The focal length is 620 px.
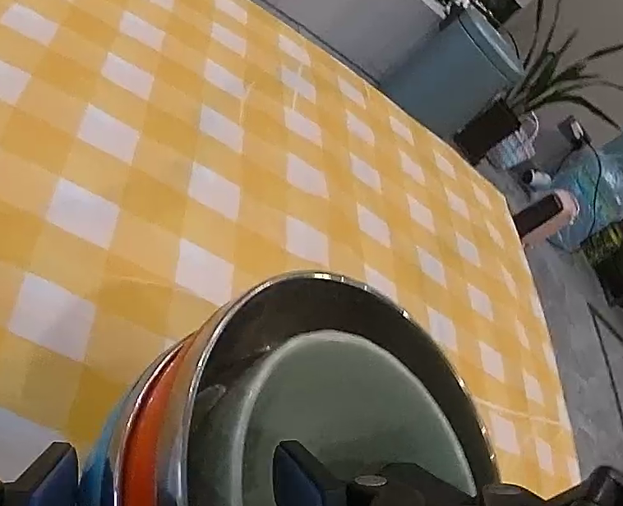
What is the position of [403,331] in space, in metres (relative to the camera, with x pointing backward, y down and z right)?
(-0.183, 0.023, 0.028)

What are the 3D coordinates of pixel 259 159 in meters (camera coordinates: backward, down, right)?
(-0.332, -0.051, -0.028)

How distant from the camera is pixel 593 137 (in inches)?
90.94

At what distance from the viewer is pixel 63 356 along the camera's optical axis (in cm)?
18.5

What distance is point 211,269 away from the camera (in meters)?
0.258

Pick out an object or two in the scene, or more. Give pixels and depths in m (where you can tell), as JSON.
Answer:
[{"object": "blue bowl", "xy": [93, 485]}, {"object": "green bowl", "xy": [348, 395], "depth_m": 0.167}, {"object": "table", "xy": [11, 91], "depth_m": 0.230}]

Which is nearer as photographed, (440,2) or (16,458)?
(16,458)

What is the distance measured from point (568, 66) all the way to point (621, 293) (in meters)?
1.134

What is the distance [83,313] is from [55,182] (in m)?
0.058

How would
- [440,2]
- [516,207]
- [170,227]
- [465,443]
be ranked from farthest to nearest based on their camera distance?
[516,207] > [440,2] > [170,227] > [465,443]

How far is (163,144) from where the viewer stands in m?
0.281

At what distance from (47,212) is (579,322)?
7.151 ft

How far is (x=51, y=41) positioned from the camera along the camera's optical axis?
0.267 meters

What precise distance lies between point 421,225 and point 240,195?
179mm

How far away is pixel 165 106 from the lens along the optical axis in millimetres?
299

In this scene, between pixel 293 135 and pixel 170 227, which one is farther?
pixel 293 135

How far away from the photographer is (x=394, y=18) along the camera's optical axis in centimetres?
166.5

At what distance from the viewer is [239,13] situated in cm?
43.2
